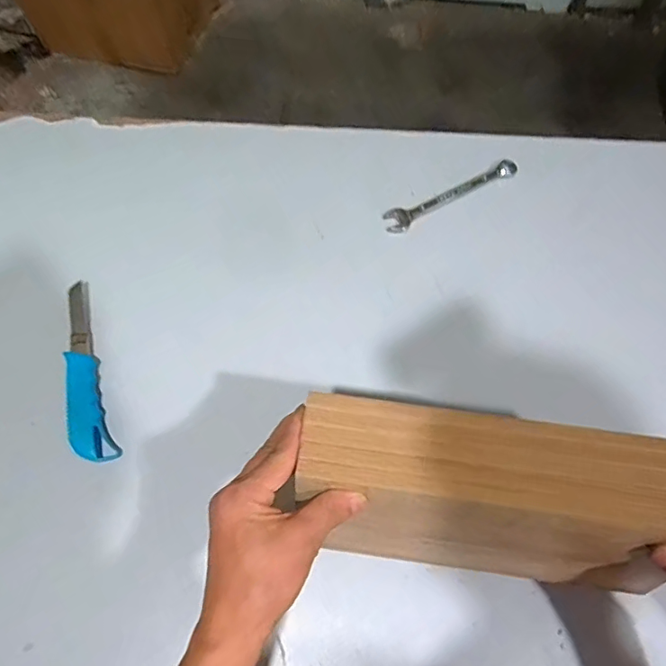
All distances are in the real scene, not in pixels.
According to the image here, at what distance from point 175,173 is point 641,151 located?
634mm

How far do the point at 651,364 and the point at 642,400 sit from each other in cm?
4.4

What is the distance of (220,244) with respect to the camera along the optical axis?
656 millimetres

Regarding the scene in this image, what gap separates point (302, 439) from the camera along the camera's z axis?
1.193 ft

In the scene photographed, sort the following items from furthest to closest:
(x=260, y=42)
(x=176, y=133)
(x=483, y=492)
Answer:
(x=260, y=42)
(x=176, y=133)
(x=483, y=492)

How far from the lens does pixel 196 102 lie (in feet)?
7.184

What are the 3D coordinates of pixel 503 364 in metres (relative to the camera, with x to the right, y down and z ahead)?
(0.196, 0.037, 0.587)

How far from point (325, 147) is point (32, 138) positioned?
415 millimetres

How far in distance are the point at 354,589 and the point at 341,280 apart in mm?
334

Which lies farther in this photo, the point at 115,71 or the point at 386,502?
the point at 115,71

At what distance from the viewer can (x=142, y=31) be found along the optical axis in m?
1.990

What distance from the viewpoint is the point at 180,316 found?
2.038ft

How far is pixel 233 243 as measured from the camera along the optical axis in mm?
655

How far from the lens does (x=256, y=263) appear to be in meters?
0.642

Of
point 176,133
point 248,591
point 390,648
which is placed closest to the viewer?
point 248,591

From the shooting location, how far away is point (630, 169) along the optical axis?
0.675 metres

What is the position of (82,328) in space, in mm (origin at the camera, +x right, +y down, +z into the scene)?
(-285, -6, 581)

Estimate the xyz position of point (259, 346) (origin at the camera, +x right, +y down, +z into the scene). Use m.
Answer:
(-0.088, 0.016, 0.616)

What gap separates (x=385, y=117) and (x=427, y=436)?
2250 mm

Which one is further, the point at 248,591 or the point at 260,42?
the point at 260,42

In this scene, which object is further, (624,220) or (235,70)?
(235,70)

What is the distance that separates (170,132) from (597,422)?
25.87 inches

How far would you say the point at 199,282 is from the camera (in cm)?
63.8
